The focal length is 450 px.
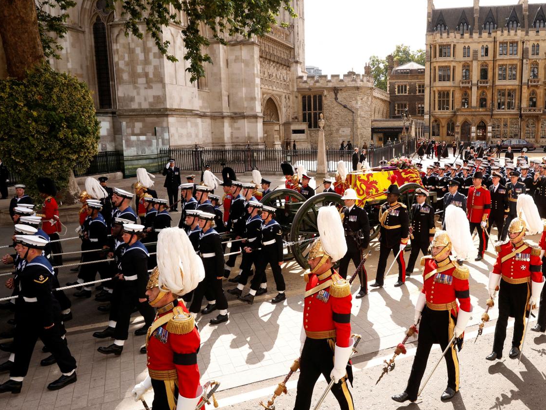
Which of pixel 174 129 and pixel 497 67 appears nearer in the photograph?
pixel 174 129

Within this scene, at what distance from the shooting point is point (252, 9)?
1319 cm

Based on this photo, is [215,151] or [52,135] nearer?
[52,135]

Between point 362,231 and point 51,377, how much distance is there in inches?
201

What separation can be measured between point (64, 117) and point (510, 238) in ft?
33.7

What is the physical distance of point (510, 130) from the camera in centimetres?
5171

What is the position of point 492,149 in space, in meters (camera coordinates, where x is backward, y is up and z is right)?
(-32.03, 4.18, 16.67)

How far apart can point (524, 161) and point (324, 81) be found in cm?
3317

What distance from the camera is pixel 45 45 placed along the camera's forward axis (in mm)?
14194

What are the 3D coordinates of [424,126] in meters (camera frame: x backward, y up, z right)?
(-55.43, 10.02, 19.43)

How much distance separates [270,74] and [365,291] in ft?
115

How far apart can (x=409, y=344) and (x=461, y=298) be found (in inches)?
73.6

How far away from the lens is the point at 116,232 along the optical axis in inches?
308

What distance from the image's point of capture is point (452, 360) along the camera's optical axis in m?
4.78

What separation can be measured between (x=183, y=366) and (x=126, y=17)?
22.7 meters

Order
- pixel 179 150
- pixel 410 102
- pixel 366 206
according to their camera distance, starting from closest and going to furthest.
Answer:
pixel 366 206
pixel 179 150
pixel 410 102

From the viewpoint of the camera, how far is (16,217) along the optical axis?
28.4 feet

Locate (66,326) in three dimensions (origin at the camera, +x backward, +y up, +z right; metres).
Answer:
(-7.71, -1.90, -3.12)

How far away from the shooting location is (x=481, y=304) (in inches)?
289

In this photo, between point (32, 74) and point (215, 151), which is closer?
point (32, 74)

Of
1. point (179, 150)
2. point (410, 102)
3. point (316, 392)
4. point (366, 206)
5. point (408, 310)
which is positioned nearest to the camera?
point (316, 392)

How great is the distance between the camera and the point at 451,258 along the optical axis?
15.3ft

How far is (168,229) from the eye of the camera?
3741mm
